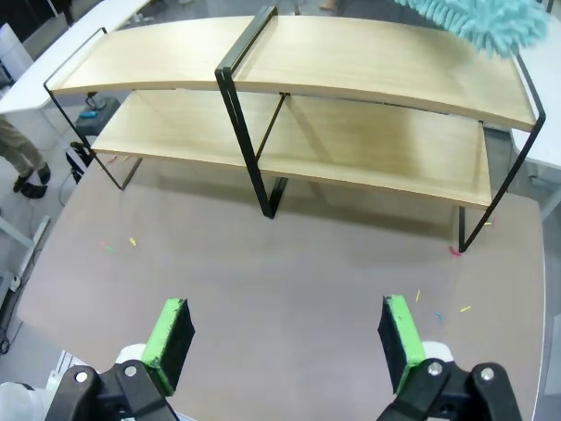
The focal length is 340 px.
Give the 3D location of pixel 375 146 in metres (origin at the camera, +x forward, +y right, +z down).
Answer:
(0.552, 0.162, -0.109)

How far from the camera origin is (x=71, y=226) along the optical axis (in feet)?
2.543

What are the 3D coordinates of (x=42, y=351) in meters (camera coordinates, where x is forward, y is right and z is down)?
(1.502, -1.417, 0.837)

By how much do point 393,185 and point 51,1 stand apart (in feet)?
20.791

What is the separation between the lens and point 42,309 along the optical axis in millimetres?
659

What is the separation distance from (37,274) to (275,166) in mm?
700

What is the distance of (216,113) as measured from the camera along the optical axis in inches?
26.04

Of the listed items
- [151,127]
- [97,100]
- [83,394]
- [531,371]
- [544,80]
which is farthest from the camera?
[97,100]

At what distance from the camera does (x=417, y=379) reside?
87 millimetres

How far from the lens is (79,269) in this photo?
70.4 centimetres

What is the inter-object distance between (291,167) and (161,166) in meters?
0.429

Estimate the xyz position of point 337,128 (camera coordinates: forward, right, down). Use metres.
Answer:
(0.587, 0.104, -0.149)

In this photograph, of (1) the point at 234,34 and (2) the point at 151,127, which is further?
(2) the point at 151,127

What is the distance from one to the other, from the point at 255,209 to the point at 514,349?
603mm

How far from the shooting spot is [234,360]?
0.557 metres

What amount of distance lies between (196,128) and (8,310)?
214.4cm

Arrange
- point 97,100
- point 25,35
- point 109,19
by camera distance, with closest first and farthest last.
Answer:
point 109,19 < point 97,100 < point 25,35

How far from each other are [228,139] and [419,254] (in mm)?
427

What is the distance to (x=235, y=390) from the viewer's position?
0.527 metres

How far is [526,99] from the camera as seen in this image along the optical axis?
13.09 inches

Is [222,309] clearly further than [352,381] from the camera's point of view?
Yes

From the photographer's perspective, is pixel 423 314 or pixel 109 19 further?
pixel 109 19

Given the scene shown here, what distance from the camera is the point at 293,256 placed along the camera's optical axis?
0.648 meters
